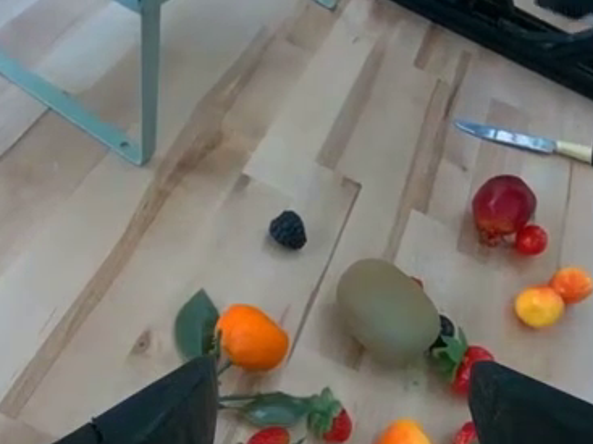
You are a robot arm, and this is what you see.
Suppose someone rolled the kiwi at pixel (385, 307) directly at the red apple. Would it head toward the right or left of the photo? Right.
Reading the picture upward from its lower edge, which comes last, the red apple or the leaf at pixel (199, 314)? The red apple.
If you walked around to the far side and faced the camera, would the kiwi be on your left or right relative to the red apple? Right.
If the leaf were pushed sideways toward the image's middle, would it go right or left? Right.
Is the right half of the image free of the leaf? Yes.
